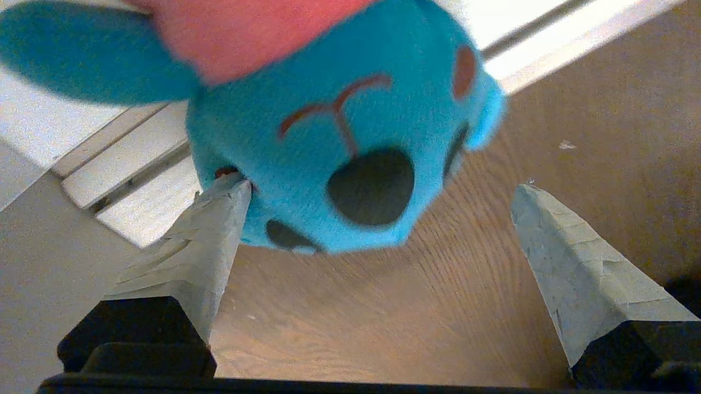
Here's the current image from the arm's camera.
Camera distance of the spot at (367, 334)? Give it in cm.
approximately 48.7 cm
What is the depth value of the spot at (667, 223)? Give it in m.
approximately 0.430 m
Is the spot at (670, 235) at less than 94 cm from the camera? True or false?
true
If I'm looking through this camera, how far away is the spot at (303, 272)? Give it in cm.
approximately 41.5 cm
